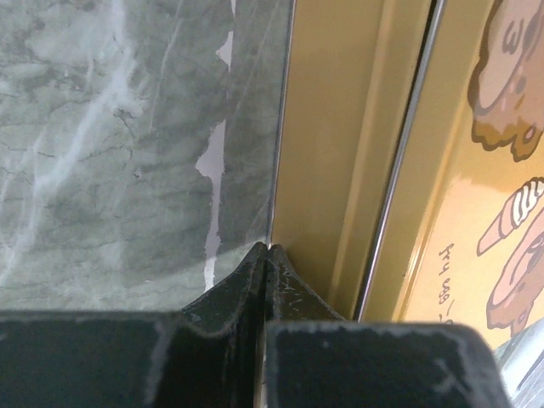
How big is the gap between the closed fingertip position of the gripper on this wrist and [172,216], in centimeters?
4.0

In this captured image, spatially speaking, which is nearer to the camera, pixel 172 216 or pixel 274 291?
pixel 274 291

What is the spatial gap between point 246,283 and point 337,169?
44 mm

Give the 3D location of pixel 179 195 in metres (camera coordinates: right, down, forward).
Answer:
(-0.033, -0.003, 0.135)

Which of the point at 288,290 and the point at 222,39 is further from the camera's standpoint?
the point at 222,39

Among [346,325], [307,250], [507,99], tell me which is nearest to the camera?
[346,325]

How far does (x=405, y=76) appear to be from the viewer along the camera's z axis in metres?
0.09

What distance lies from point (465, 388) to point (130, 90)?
0.374 feet

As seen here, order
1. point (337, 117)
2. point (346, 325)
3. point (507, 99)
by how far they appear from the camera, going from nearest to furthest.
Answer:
point (346, 325) → point (507, 99) → point (337, 117)

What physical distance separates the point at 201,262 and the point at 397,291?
0.08 m

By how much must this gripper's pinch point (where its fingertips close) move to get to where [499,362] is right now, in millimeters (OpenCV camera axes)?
(241, 149, 225)

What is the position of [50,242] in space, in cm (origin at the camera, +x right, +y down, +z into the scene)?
(-7.2, 1.3, 12.1)

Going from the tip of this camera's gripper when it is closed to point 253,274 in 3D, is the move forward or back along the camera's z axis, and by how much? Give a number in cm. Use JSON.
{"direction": "back", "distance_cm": 4.3}

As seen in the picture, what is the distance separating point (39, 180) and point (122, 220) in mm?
28

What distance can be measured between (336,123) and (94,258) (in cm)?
9.5

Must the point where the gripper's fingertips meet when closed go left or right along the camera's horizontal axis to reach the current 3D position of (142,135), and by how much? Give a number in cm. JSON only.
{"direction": "left", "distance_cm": 4.1}

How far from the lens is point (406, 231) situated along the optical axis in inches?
3.79

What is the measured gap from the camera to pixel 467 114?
3.28 inches

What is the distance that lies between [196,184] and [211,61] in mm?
43

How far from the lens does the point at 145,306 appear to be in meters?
0.15

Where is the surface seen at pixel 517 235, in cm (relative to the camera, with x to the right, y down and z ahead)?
(9.0, 1.1, 13.1)

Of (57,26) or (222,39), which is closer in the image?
(57,26)

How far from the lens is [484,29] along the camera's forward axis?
0.07 meters

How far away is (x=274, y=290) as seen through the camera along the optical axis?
0.10 metres

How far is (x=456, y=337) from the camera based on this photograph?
1.30 inches

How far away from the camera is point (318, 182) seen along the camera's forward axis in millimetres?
122

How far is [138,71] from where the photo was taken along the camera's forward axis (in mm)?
112
